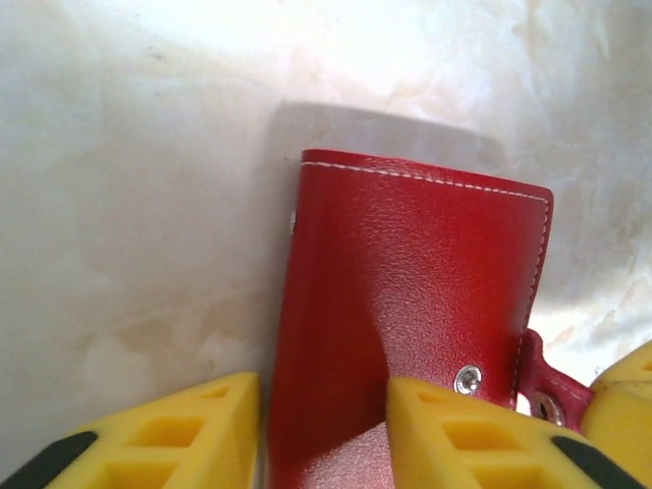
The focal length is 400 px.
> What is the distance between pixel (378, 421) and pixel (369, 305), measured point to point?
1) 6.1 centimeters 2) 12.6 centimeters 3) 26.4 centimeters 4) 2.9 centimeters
4
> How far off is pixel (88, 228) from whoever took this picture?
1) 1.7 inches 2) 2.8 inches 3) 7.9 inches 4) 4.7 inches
2
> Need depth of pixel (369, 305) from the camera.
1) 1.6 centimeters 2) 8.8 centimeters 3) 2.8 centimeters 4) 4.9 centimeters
2
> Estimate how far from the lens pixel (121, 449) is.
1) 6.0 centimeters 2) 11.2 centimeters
1
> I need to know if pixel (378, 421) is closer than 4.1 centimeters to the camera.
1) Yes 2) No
2
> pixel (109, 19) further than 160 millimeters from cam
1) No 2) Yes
1
